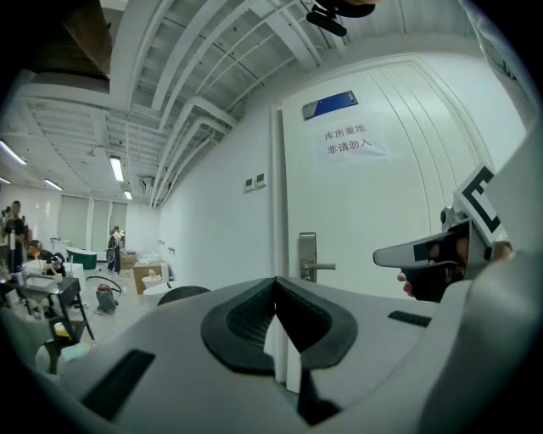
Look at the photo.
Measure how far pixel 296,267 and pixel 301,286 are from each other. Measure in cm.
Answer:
49.8 centimeters
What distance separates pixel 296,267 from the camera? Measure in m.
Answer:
0.545 meters
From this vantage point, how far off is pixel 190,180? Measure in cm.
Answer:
179.3 centimeters
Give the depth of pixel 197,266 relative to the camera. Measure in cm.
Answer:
139.1 centimeters
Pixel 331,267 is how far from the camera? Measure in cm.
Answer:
41.4 centimeters
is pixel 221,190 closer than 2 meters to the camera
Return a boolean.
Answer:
true
